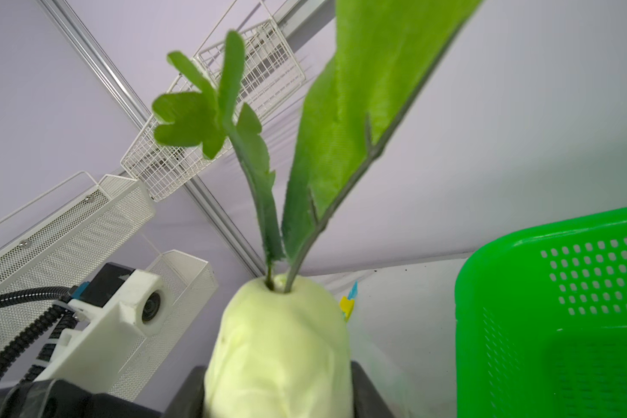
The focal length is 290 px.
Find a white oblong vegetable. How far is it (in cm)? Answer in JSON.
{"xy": [279, 415], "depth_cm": 6.4}
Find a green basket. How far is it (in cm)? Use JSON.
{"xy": [573, 293], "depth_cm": 26.2}
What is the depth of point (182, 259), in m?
0.55
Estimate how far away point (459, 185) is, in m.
0.39
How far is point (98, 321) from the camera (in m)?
0.17
